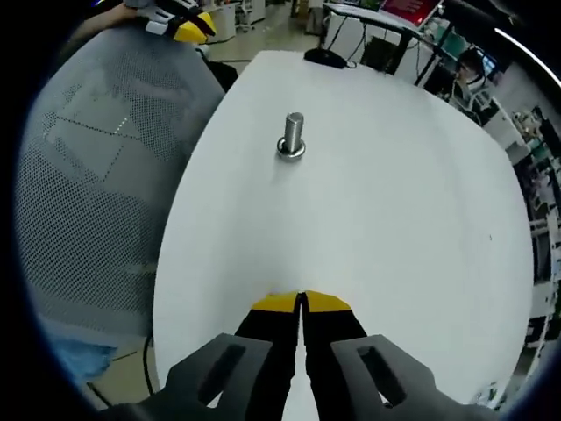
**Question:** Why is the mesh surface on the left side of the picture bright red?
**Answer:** The mesh surface on the left is grey, not bright red.

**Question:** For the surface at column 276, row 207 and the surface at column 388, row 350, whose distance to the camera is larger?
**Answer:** the surface at column 276, row 207

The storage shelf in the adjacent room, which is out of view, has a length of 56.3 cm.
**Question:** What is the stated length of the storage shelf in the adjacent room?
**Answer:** The stated length of the storage shelf is 56.3 cm.

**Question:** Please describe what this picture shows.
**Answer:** A gripper with dark, yellow-tipped fingers faces a white tabletop on which a metal bolt stands upright, with a grey mesh surface to the left and a cluttered workspace in the background.

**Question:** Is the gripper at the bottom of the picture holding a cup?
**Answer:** No, the gripper is not holding a cup.

